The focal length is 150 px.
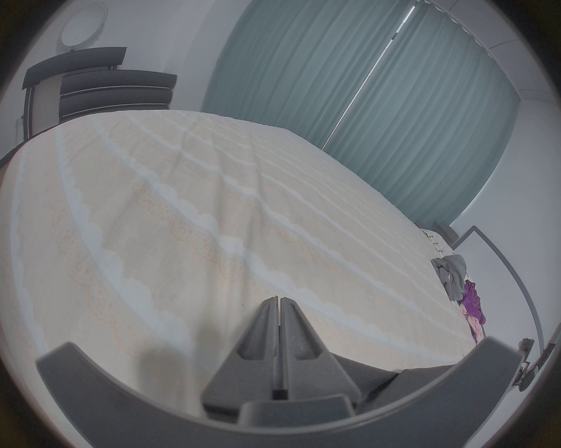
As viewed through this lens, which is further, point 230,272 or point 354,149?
point 354,149

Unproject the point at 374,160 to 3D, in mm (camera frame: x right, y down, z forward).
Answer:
(884, -591, 1202)

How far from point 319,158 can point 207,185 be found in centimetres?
67.0

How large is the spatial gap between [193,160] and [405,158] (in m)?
1.66

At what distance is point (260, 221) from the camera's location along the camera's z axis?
16.4 centimetres

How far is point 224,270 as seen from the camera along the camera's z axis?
10.7 cm

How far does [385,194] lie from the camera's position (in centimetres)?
129.4

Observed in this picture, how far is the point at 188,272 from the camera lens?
92mm

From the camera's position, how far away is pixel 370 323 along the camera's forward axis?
0.13m

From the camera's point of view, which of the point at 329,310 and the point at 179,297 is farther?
the point at 329,310

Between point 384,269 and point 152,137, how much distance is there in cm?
45.4

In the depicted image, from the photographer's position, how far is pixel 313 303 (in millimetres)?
123

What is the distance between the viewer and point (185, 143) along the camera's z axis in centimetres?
21.5

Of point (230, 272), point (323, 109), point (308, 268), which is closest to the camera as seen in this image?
point (230, 272)

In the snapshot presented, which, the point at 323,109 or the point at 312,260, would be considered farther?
the point at 323,109

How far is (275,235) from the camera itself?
0.16 m

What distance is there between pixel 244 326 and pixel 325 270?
105mm

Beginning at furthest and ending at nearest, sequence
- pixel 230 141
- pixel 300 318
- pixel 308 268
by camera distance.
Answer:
pixel 230 141 > pixel 308 268 > pixel 300 318

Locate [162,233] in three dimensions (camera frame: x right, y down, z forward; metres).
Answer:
(-0.091, 0.007, 0.099)

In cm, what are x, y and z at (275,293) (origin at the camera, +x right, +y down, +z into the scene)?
(-0.3, 5.5, 11.4)

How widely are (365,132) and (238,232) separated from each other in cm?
152.3

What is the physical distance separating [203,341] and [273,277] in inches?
2.82

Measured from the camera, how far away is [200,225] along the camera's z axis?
12.2 cm
